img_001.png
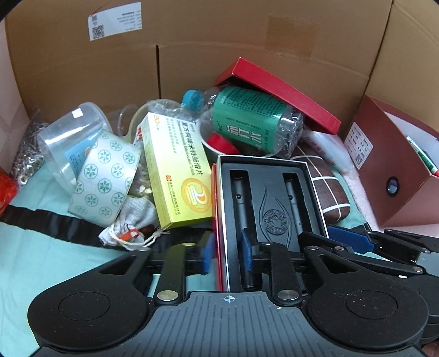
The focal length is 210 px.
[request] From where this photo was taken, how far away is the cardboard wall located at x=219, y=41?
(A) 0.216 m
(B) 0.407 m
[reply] A
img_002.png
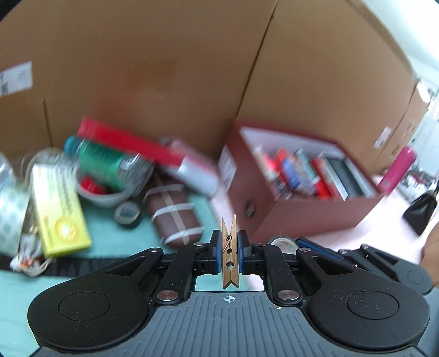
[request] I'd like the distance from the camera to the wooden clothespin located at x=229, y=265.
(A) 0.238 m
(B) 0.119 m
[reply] B
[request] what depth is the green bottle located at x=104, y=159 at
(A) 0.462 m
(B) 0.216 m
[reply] B
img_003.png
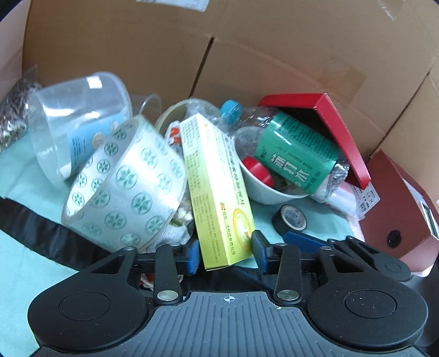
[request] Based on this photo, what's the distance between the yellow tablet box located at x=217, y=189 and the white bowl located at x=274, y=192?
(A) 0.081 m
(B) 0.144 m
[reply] A
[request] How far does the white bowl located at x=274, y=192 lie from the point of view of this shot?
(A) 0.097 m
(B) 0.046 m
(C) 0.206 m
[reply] C
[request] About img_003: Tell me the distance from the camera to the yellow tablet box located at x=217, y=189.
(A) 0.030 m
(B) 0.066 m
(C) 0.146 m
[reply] C
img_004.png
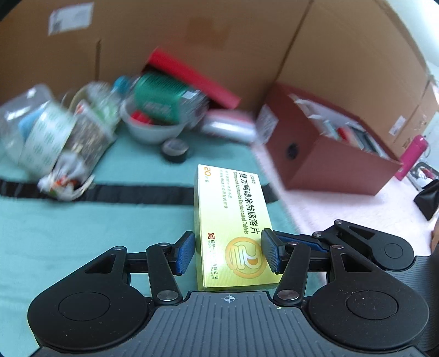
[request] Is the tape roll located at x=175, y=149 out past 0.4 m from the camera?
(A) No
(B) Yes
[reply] A
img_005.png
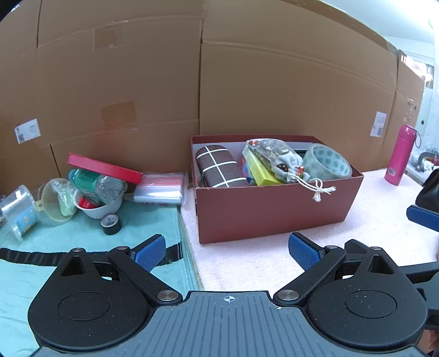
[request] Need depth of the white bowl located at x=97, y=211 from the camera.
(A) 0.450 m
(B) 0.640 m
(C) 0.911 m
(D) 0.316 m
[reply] D
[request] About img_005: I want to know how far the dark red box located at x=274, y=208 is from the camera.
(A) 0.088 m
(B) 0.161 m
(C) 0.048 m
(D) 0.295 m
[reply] D
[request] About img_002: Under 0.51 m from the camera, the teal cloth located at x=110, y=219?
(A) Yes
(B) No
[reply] A
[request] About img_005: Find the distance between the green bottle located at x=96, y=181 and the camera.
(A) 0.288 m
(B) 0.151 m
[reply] A
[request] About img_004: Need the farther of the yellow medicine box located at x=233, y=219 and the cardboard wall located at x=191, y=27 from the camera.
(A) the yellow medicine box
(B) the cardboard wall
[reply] B
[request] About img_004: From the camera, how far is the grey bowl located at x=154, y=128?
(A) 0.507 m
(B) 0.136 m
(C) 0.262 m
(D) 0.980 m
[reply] C
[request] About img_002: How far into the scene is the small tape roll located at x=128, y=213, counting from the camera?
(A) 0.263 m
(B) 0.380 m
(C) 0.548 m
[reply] A
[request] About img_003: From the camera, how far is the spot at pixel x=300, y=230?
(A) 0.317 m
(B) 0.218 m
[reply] B
